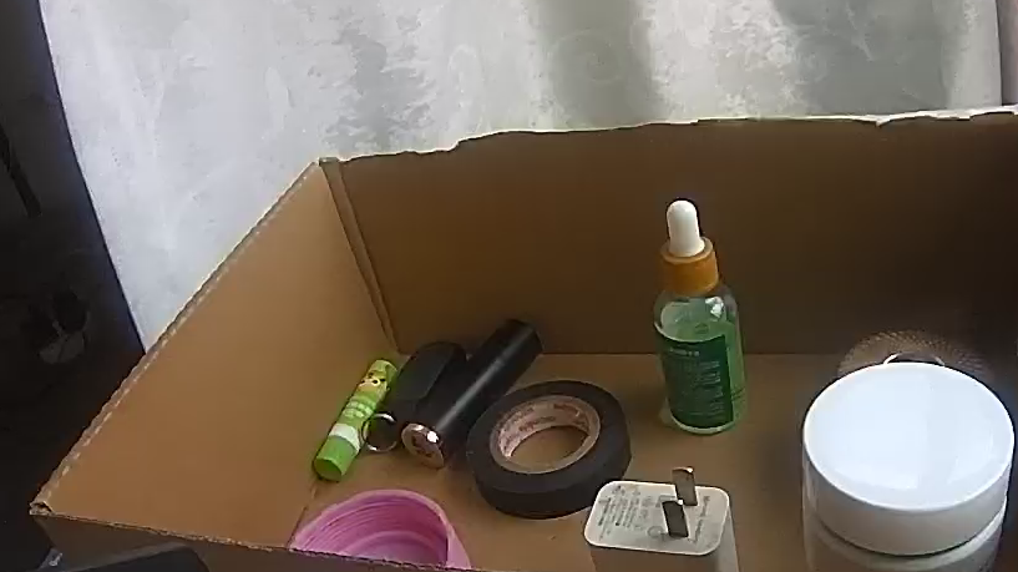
Prompt: Sorting the charger and the bottle located at [700, 349] by pixel row counted from the top, smallest first, which ends up first in the list: the bottle located at [700, 349] or the charger?
Response: the bottle

Prompt: Sweeping your gaze down the frame from its upper edge, which would you notice first, the charger or the bottle located at [700, 349]?
Response: the bottle

